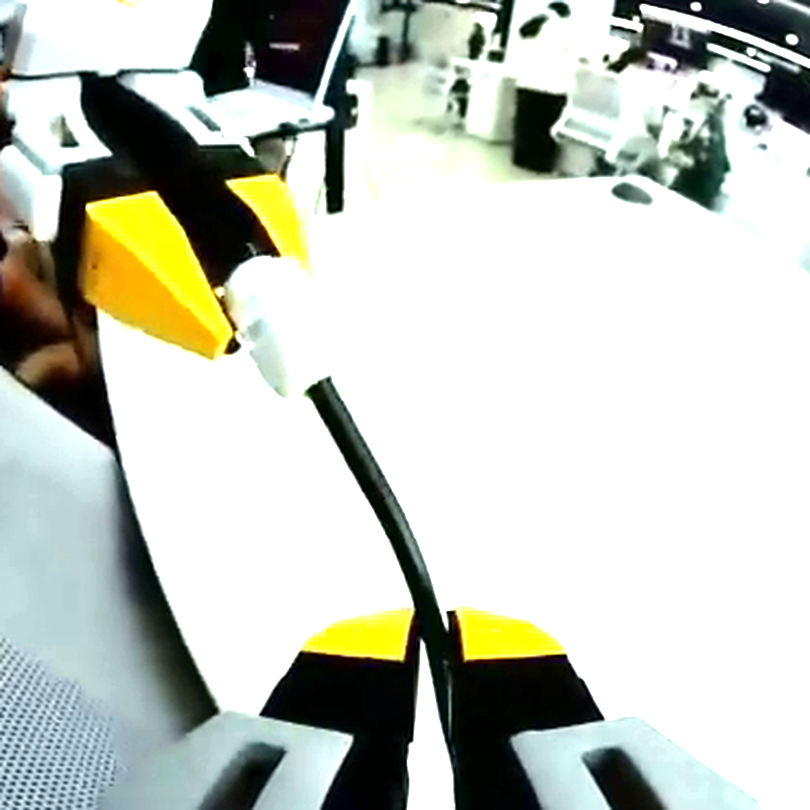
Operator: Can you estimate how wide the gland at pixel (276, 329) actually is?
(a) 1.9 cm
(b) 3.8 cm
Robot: a
